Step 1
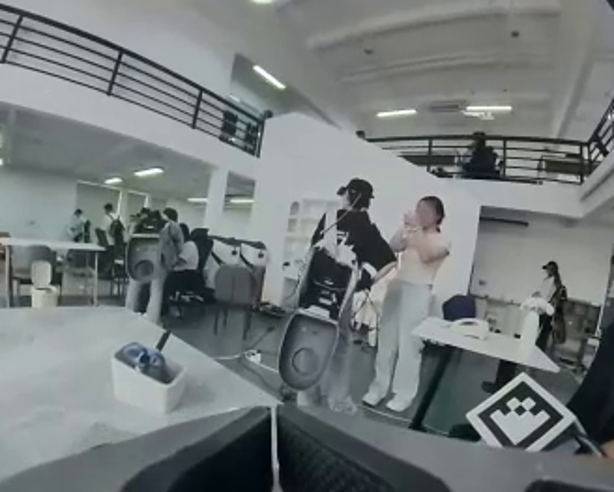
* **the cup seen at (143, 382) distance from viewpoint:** 38 cm.
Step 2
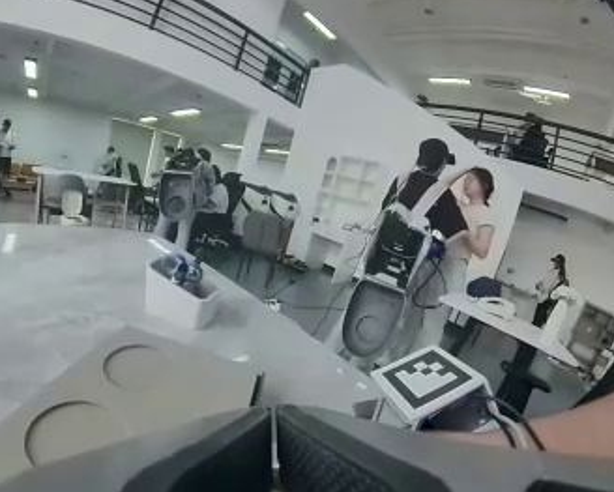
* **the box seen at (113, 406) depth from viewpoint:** 19 cm.
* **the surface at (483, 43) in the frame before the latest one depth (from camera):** 483 cm.
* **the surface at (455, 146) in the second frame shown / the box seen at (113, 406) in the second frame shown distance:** 404 cm.
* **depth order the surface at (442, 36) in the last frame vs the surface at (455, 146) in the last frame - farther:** The surface at (442, 36) in the last frame.
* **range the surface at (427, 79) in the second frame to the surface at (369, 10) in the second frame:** 235 cm.
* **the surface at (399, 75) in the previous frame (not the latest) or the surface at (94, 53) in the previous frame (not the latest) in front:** The surface at (94, 53) in the previous frame (not the latest).
